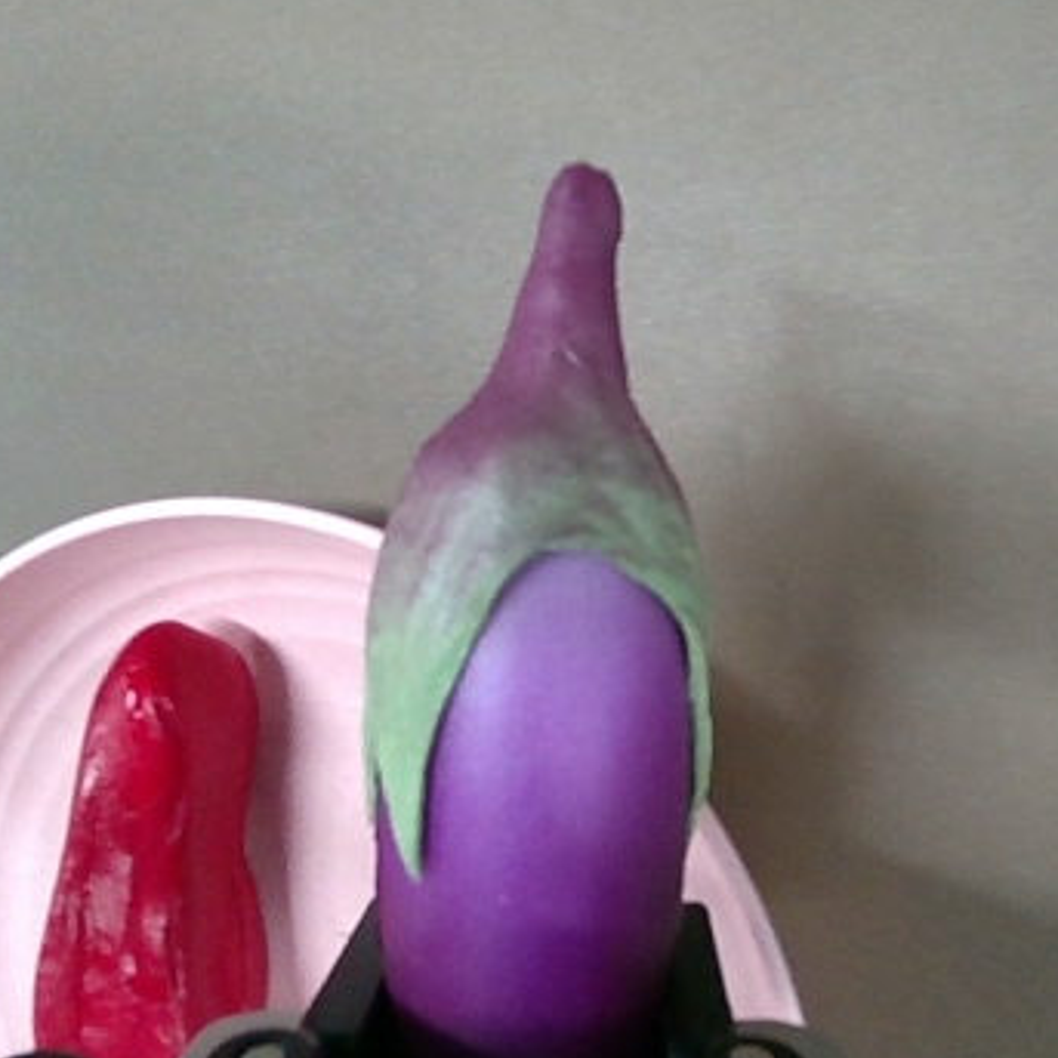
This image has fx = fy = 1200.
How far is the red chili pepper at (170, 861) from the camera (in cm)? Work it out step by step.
True size ≈ 3.2 cm
Edges: (67, 841), (255, 878)
Size in pixels = sqrt((255 - 67)^2 + (878 - 841)^2) = 192 px
Distance from the camera = focal length * true size / size in pixels = 1200 * 3.2 / 192 = 20.0 cm
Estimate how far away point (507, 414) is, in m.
0.114
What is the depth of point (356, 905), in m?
0.217
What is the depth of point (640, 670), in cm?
11.0
